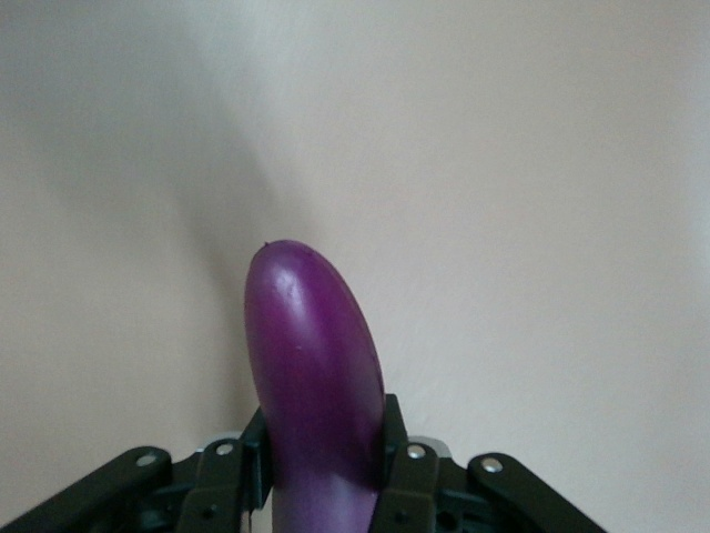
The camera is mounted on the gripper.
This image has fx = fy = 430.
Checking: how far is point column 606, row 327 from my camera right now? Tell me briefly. 30.8cm.
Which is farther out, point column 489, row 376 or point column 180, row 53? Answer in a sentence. It's point column 489, row 376.
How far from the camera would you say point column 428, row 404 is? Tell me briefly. 29.9cm or so.
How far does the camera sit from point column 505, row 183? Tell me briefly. Around 28.4cm.
